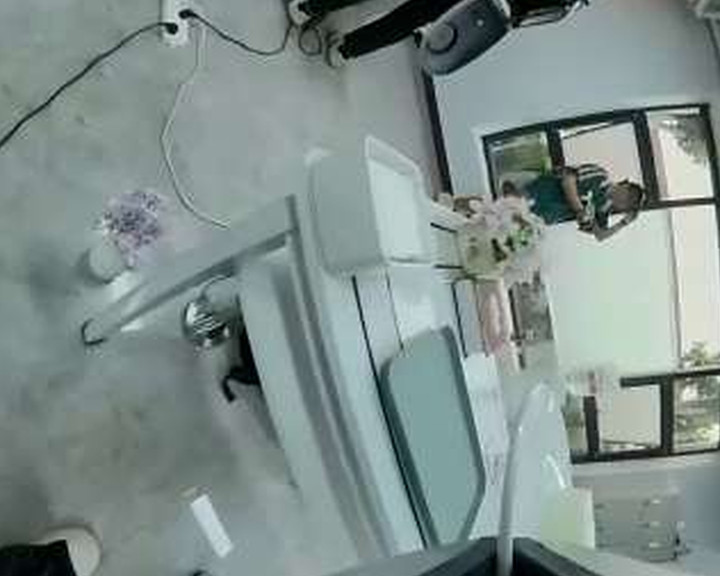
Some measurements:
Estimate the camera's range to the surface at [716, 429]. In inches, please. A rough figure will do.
79 in
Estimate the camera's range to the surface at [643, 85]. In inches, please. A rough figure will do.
89 in
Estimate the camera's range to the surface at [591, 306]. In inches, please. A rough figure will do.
109 in
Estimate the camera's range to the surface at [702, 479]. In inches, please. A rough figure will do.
73 in
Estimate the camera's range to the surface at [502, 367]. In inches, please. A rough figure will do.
116 in
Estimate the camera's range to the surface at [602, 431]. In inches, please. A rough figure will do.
108 in
